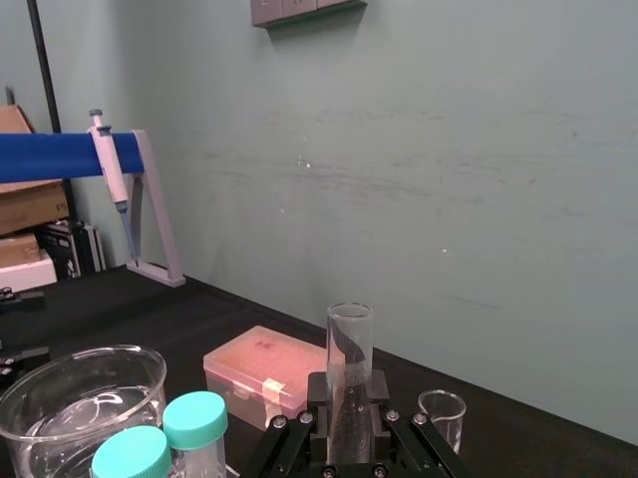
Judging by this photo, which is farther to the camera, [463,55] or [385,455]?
[463,55]

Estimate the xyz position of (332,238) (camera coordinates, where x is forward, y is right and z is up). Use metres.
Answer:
(0.879, 0.021, 0.015)

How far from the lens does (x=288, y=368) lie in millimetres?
378

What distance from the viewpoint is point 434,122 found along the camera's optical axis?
2.221 feet

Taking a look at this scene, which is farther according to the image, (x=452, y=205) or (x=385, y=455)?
(x=452, y=205)

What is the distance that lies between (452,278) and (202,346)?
1.488 feet

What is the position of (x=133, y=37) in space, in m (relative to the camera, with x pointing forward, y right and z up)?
(1.172, -0.572, 0.628)

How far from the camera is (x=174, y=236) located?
1.287 metres

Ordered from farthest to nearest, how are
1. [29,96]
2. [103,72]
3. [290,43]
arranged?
[29,96] → [103,72] → [290,43]

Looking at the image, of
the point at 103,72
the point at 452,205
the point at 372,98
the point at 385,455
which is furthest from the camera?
the point at 103,72

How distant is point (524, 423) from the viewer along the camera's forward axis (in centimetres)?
37.7

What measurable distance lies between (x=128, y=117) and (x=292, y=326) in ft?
3.561

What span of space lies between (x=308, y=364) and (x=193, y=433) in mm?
185

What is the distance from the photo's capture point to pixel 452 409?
34.1 centimetres

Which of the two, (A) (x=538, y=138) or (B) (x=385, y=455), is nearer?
(B) (x=385, y=455)

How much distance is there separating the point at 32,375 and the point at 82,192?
167.8cm

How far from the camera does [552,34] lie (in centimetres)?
54.5

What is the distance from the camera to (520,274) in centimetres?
64.5

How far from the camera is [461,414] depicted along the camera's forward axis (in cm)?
32.0

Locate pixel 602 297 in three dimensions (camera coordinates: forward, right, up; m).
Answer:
(0.580, 0.417, -0.078)

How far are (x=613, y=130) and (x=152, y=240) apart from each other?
1.310 meters

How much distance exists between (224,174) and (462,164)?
0.638 meters

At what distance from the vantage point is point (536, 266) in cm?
62.7
